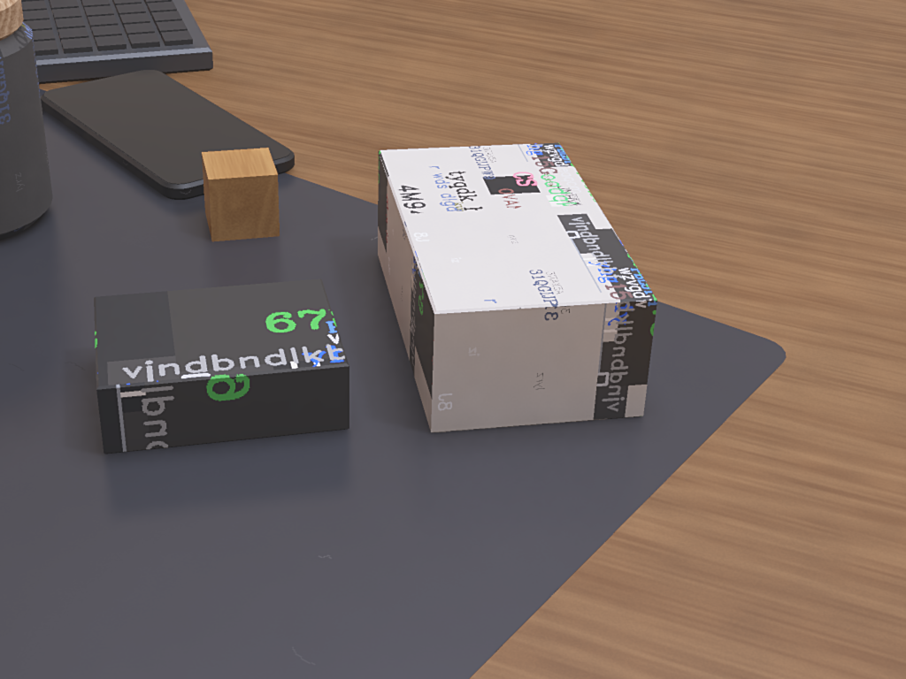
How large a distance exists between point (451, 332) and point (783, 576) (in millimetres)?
138

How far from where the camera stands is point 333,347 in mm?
509

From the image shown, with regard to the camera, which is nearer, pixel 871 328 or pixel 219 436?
pixel 219 436

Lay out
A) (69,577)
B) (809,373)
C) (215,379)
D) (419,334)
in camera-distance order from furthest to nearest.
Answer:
(809,373) → (419,334) → (215,379) → (69,577)

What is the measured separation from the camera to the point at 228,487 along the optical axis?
1.582 ft

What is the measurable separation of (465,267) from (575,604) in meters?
0.138

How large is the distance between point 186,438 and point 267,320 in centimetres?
5.5

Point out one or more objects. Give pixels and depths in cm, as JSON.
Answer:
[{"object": "cube", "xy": [241, 194], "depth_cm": 63.1}, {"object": "box", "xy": [510, 288], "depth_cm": 50.4}]

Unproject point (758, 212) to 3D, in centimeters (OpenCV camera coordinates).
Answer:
(14.8, -6.1, 68.5)

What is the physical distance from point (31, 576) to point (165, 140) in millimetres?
327

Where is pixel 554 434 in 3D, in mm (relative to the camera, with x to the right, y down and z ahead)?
(37, 35, 516)

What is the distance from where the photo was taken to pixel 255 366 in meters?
0.496

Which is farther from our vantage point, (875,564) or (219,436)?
(219,436)

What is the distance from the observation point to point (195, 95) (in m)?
0.769

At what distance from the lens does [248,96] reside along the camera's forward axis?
2.604 ft

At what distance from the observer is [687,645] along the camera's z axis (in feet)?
1.388

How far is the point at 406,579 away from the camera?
44.4cm

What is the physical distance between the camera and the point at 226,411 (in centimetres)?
49.8
